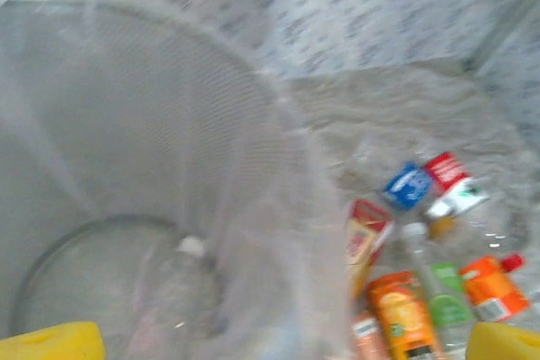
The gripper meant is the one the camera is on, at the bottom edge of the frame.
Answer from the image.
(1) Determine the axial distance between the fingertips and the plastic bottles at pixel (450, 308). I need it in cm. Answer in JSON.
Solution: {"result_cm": 26.9}
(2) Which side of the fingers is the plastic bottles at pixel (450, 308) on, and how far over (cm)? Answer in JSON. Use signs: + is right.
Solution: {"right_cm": 19.8}
